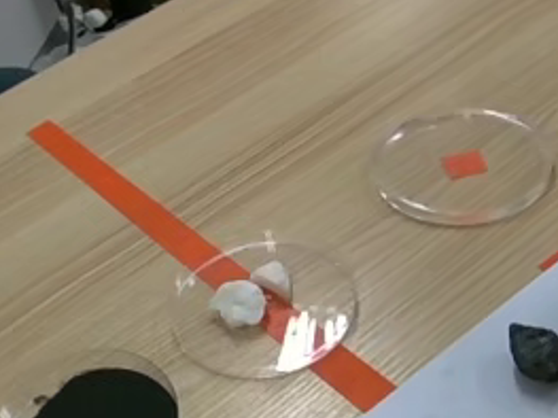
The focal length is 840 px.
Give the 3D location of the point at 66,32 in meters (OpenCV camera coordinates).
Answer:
(-0.501, -0.415, 1.968)

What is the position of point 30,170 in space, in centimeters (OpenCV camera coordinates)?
(-15.9, -2.5, 52.4)

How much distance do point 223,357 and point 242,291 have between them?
33 millimetres

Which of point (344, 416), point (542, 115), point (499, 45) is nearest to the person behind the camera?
point (344, 416)

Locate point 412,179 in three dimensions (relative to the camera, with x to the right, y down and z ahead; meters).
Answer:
(0.071, -0.015, 0.472)

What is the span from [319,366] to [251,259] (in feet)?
0.260

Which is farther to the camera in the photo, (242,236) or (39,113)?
(39,113)

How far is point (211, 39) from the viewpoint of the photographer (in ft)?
2.027

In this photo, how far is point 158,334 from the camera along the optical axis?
407 millimetres

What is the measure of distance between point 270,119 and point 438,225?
0.140 m

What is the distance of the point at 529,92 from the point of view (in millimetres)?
520

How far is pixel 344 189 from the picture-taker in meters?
0.474

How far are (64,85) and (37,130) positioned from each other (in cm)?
5.3

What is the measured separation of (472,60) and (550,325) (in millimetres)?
220

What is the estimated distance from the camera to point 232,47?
60.4 centimetres

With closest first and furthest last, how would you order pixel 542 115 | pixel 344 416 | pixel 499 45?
pixel 344 416 < pixel 542 115 < pixel 499 45

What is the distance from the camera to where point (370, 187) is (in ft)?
1.552

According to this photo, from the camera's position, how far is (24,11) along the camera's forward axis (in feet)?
6.300

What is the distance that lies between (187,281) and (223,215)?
52mm

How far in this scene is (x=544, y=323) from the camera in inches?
15.26

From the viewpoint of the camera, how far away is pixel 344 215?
1.500 feet
